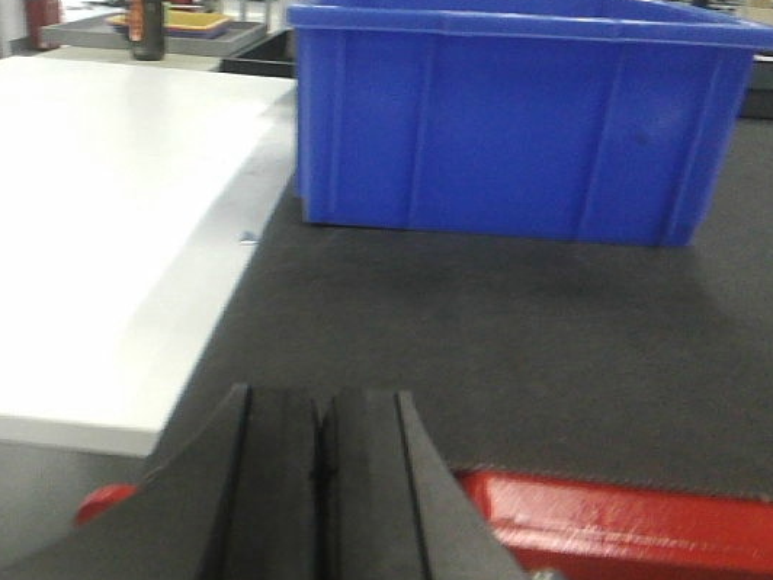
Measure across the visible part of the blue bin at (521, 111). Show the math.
Actual span ≈ 31.6 cm
Edges: (298, 97), (730, 125)
Span in the image = √((730 − 298)² + (125 − 97)²) = 433 px
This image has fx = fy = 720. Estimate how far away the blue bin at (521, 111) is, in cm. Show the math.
Depth = focal length × actual span / span in the image = 720 × 31.6 / 433 = 52.5 cm
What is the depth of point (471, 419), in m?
0.354
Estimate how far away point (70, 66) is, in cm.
122.7
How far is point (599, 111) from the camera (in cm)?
52.2
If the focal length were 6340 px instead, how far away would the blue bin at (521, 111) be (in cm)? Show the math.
Depth = focal length × actual span / span in the image = 6340 × 31.6 / 433 = 462.7 cm
